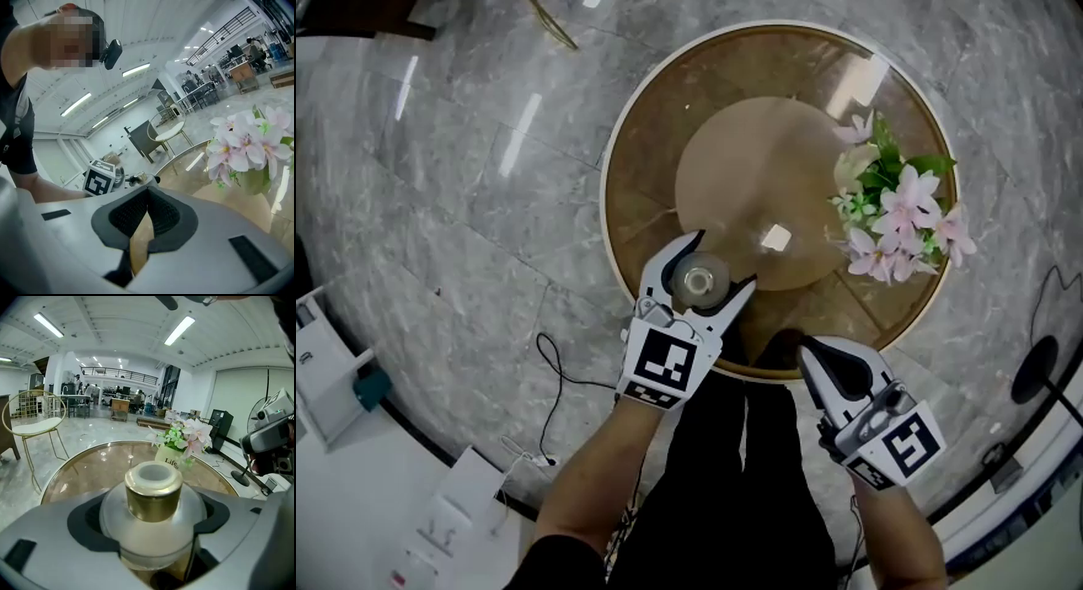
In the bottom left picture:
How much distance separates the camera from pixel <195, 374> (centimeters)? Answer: ~284.3 centimeters
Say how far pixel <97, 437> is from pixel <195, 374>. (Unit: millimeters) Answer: ~4331 millimeters
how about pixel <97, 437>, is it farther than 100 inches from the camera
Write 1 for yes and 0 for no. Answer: 0
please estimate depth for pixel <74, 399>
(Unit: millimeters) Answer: ~2727 millimeters
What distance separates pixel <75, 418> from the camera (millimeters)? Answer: ~2481 millimeters
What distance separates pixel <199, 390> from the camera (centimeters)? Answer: ~271.7 centimeters
